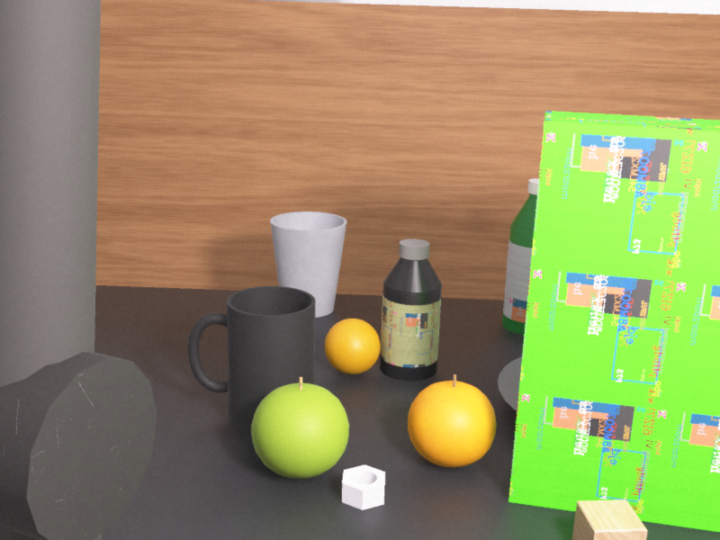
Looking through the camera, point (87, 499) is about 43.7 cm away.
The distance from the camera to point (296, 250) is 99.6 cm.
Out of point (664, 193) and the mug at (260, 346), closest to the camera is point (664, 193).
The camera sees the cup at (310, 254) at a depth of 99.7 cm.
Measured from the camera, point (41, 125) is 39.8 cm away.
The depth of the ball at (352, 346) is 85.1 cm.
